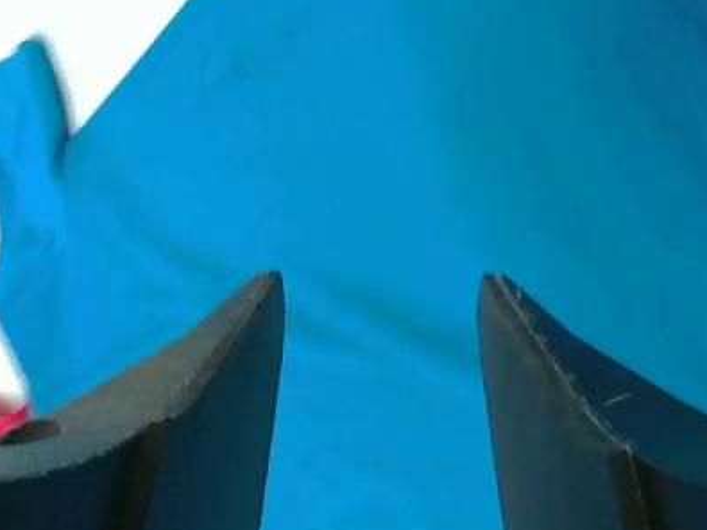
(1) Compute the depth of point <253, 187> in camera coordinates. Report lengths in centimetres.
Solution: Somewhere near 34.9 cm.
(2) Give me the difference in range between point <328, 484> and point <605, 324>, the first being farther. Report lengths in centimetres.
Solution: It's 9.6 cm farther away.
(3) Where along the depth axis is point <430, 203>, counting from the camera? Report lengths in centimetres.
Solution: Maybe 28.4 cm.
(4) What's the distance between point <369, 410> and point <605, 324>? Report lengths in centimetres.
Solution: About 11.9 cm, straight-line.
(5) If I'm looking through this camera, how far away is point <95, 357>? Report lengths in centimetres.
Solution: Depth: 46.0 cm.
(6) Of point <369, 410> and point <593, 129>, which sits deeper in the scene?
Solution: Farther: point <369, 410>
